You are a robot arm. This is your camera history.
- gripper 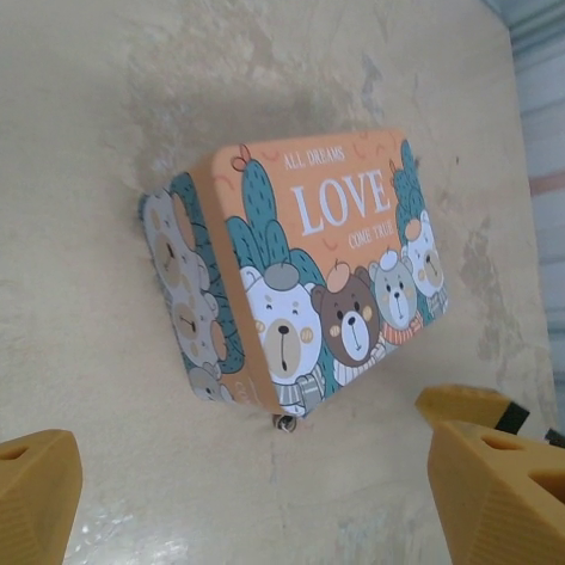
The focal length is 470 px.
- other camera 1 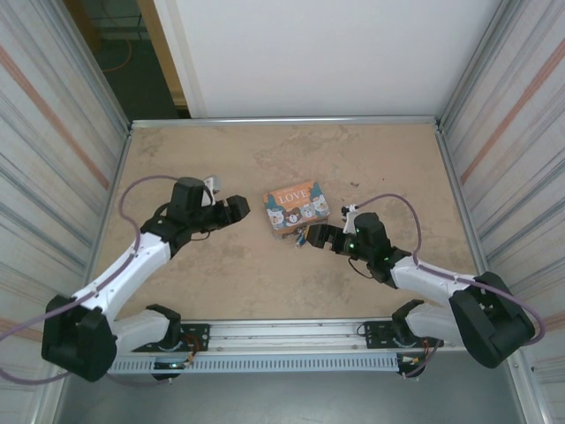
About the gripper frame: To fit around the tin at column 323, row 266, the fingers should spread 12.8 centimetres.
